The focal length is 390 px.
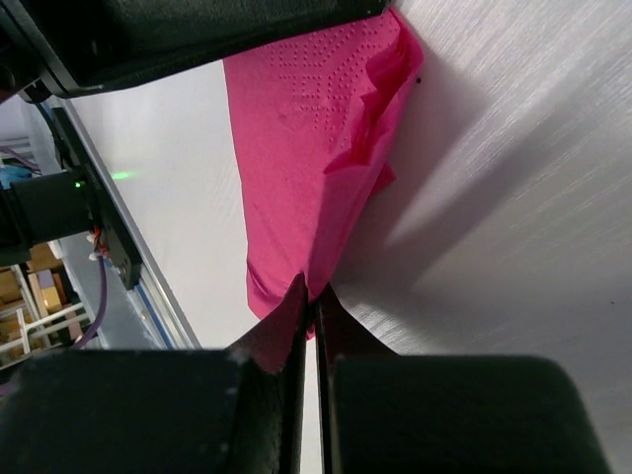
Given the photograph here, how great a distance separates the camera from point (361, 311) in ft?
0.468

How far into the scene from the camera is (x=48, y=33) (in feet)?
0.297

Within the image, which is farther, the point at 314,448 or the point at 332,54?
the point at 332,54

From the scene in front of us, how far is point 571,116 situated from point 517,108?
10 millimetres

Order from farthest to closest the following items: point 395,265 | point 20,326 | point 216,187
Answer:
point 20,326 > point 216,187 > point 395,265

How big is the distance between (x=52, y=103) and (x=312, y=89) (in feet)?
1.405

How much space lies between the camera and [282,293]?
0.162m

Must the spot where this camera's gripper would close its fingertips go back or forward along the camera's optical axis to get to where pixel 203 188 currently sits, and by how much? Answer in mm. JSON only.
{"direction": "forward", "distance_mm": 60}

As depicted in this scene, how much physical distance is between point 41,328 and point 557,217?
154.72 inches

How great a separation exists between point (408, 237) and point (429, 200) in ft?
0.047

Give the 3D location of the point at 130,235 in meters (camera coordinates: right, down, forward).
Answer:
(-0.170, -0.001, 0.351)

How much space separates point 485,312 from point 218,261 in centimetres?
16.0

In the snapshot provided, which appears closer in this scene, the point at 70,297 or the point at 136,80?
the point at 136,80

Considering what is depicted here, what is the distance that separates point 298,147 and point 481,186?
2.44 inches

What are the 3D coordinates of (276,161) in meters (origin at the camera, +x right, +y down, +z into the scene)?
(-0.015, -0.028, 0.142)

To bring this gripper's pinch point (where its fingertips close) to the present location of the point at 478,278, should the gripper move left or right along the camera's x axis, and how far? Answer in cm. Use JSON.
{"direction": "right", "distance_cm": 4.6}

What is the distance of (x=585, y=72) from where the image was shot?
7.2 centimetres

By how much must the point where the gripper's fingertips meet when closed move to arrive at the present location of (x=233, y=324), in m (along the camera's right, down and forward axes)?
(-0.049, 0.036, 0.089)

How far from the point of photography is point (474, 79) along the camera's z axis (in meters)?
0.087

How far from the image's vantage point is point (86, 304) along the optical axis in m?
0.758

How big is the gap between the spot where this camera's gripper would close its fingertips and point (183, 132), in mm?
117

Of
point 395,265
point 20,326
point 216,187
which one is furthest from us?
point 20,326

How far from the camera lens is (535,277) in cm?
9.1

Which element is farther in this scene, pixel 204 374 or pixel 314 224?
pixel 314 224

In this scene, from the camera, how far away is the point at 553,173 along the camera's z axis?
0.266ft

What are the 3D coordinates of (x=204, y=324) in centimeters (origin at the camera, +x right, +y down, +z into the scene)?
(-8.1, 6.3, 27.9)

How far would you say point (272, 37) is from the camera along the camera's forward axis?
0.321ft
